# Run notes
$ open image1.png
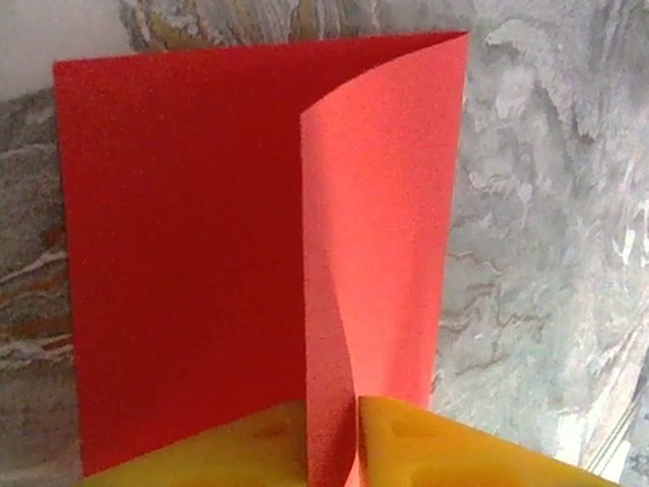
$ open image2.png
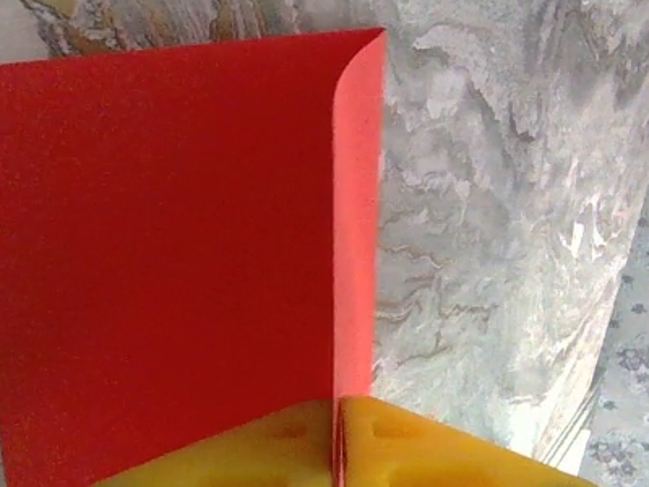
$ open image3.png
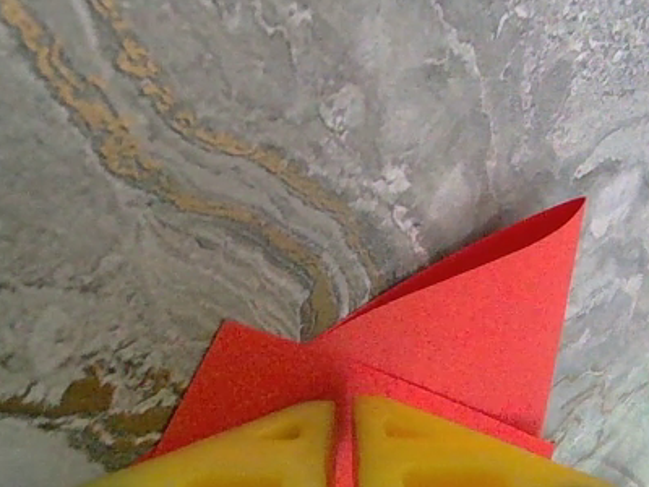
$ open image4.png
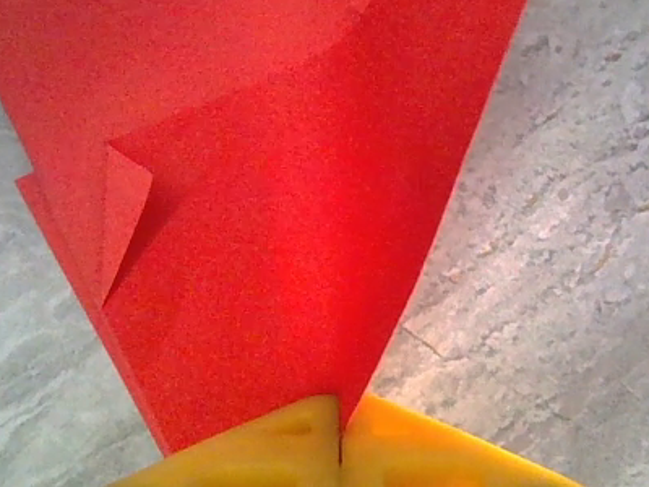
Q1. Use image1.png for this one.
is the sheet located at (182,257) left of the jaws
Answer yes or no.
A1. yes

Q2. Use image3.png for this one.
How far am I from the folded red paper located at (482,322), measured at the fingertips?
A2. ~1.3 in

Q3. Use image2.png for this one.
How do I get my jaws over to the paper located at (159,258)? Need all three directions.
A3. left 0.9 in, up 1.1 in and forward 0.1 in

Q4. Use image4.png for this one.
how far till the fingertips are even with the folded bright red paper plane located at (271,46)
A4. ~1.0 in

